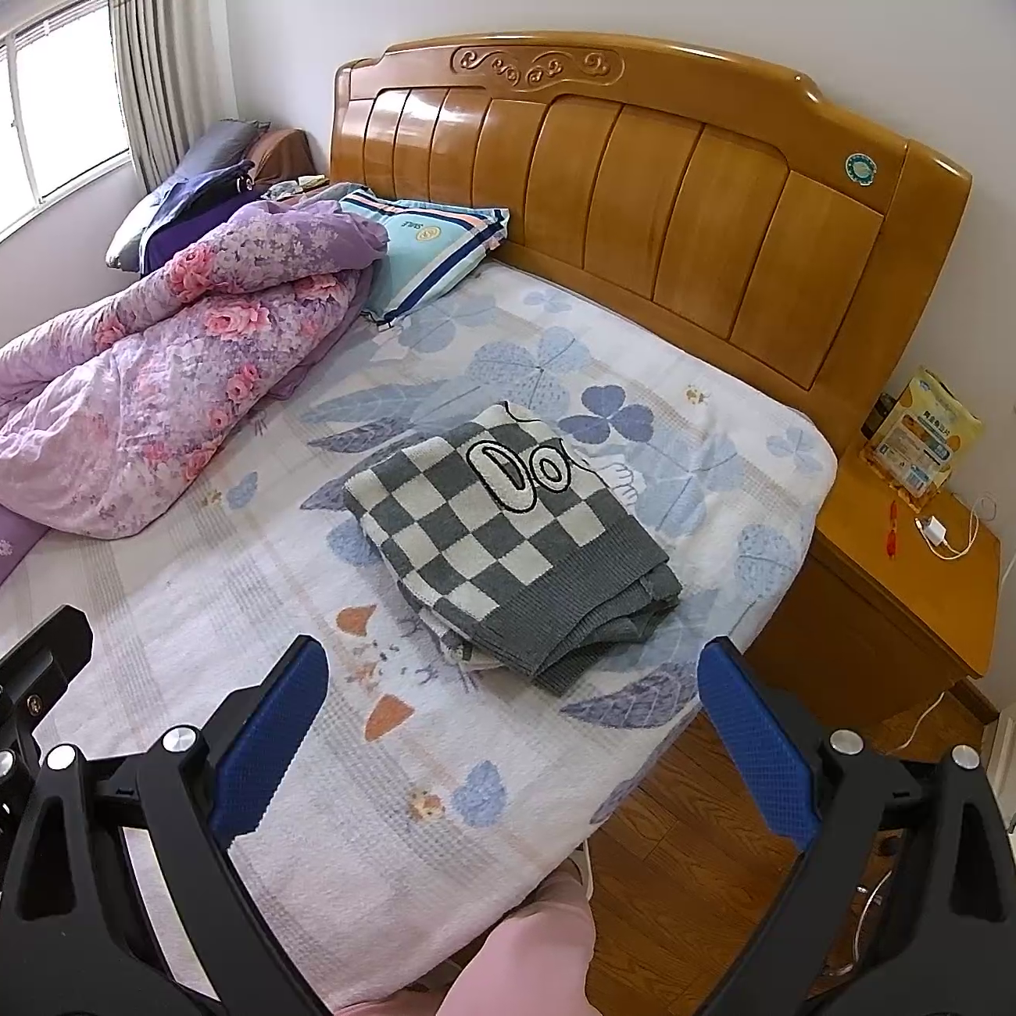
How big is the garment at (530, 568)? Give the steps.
Real span ≈ 33.3 cm
Endpoints: (445, 434), (591, 663)
Span in the image = √((591 - 445)² + (663 - 434)²) = 272 px
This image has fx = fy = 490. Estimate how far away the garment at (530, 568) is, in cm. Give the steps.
Depth = focal length · real span / span in the image = 490 · 33.3 / 272 = 60.0 cm
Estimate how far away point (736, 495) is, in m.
0.673
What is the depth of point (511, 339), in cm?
89.0
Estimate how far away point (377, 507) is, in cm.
56.6
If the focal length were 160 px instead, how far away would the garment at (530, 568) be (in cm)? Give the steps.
Depth = focal length · real span / span in the image = 160 · 33.3 / 272 = 19.6 cm
